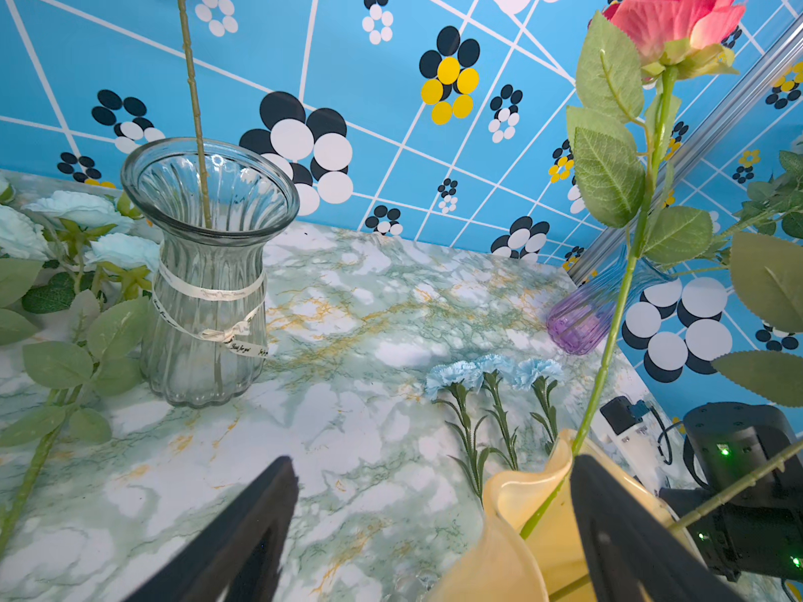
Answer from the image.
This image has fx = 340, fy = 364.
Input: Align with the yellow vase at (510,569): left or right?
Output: right
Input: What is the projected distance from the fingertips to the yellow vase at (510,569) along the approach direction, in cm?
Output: 1.6 centimetres
